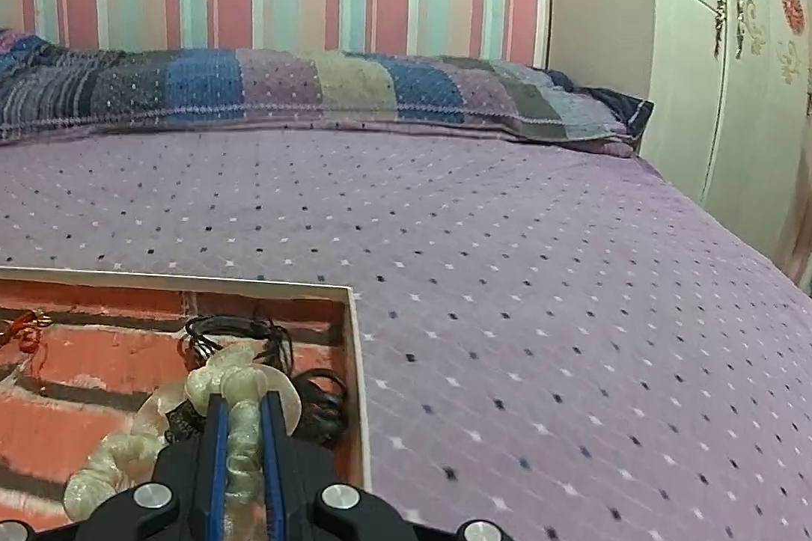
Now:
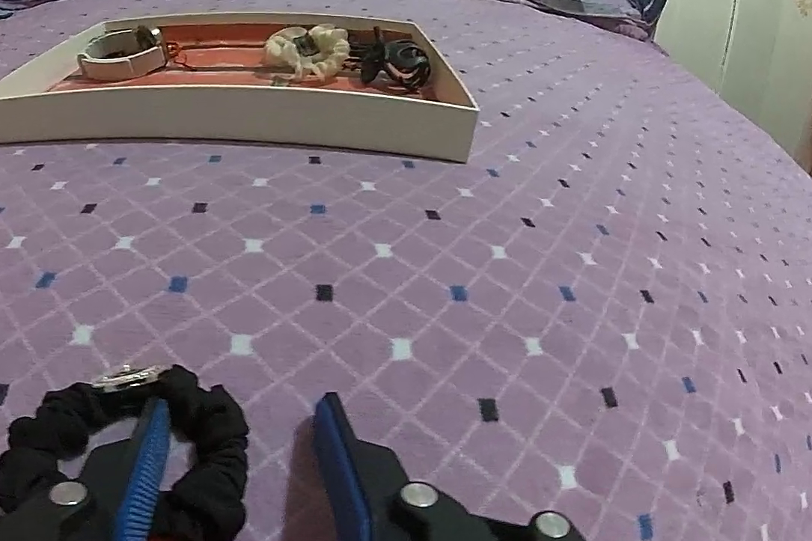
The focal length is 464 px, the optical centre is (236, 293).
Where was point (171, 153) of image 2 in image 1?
out of view
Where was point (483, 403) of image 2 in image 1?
out of view
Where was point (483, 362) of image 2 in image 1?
out of view
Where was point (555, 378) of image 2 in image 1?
out of view
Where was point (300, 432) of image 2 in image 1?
out of view
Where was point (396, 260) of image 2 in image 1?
out of view
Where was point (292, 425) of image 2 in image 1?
out of view
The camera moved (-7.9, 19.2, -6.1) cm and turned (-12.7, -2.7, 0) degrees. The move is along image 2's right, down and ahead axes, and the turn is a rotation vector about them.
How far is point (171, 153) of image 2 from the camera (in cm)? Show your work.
Same point in image 1: out of view, so can't triangulate
Depth ≈ 25.1 cm
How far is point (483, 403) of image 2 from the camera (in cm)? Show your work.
Same point in image 1: out of view, so can't triangulate
Depth ≈ 13.0 cm
